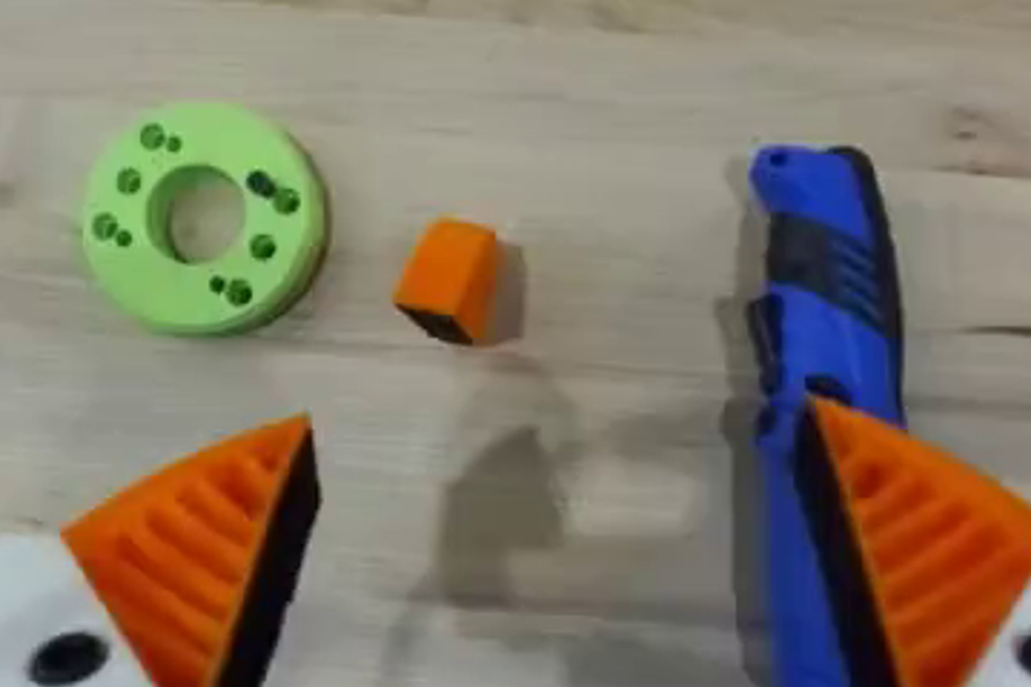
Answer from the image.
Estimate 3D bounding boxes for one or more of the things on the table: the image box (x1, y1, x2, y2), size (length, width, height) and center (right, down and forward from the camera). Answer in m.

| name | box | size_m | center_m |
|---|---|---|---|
| orange cube | [395, 218, 501, 346] | [0.039, 0.024, 0.089] | [-0.019, -0.020, 0.362] |
| green plastic ring | [80, 103, 326, 335] | [0.090, 0.087, 0.022] | [-0.116, -0.046, 0.404] |

